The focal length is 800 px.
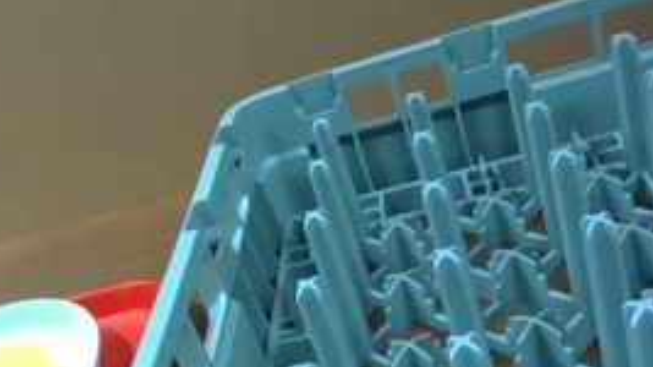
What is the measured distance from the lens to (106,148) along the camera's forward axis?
2.118 feet

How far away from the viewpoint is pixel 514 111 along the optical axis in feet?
1.526

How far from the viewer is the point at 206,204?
15.04 inches

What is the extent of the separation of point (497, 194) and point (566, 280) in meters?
0.081

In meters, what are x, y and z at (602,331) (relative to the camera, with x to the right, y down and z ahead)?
(0.102, 0.056, 0.311)

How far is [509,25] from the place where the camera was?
1.524 feet

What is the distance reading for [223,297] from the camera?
1.205 ft

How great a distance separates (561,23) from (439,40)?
66 mm

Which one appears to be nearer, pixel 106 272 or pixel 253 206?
pixel 253 206

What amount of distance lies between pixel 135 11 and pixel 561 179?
0.375 metres

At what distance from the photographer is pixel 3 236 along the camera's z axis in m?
0.685

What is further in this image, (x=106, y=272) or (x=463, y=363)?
(x=106, y=272)

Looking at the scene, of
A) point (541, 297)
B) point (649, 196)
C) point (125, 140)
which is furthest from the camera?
point (125, 140)

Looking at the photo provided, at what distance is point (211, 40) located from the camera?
23.80 inches

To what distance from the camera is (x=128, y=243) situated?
606 millimetres

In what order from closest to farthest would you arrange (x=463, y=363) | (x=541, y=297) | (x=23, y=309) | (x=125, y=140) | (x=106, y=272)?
(x=463, y=363) → (x=541, y=297) → (x=23, y=309) → (x=106, y=272) → (x=125, y=140)

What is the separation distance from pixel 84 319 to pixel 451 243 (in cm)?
22.2

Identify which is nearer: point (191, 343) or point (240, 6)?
point (191, 343)

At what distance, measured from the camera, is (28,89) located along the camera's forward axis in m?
0.624

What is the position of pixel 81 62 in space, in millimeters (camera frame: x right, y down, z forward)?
(-195, -96, 614)

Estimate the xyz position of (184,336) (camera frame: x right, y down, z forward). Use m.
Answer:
(-0.058, 0.062, 0.316)

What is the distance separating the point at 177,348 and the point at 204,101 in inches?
13.76

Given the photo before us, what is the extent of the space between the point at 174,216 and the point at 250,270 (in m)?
0.219
